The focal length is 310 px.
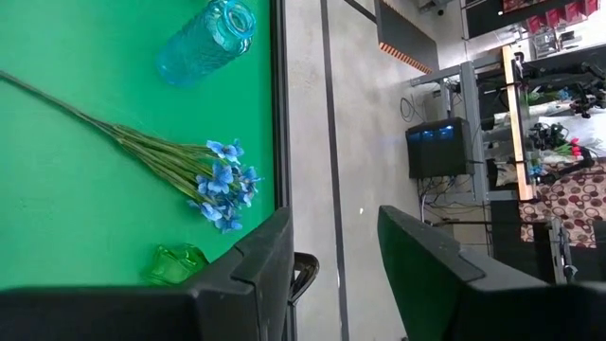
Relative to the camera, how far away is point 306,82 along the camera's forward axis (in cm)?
185.5

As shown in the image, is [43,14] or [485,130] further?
[485,130]

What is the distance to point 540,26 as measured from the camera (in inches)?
163.27

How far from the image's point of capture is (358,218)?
211.9 centimetres

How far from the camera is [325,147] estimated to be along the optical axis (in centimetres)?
193.4

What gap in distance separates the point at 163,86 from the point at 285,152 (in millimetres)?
195

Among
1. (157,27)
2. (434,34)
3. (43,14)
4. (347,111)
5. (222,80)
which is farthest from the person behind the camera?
(434,34)

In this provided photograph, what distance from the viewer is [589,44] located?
3.815 meters

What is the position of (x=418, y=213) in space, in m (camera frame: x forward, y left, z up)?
(2.828, -1.099, -0.410)

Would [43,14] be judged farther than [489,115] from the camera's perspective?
No

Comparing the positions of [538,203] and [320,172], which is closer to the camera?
[320,172]

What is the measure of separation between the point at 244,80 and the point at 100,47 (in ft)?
0.604

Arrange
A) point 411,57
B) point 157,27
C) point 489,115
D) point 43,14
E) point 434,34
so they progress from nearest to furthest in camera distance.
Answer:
point 43,14
point 157,27
point 489,115
point 411,57
point 434,34

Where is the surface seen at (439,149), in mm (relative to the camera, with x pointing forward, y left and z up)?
(2604, -1191, 170)

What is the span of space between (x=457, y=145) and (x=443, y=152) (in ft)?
0.405

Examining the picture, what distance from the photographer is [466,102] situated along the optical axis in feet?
8.830

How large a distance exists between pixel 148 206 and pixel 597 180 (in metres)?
3.091

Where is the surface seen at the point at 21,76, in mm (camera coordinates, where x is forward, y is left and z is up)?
(269, 247, 82)

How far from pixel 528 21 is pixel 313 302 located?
487.4 cm

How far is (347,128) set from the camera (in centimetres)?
213.2

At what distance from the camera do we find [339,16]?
7.219 feet

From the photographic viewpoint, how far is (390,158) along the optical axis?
253.4 cm

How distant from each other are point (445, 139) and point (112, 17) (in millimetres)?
2658
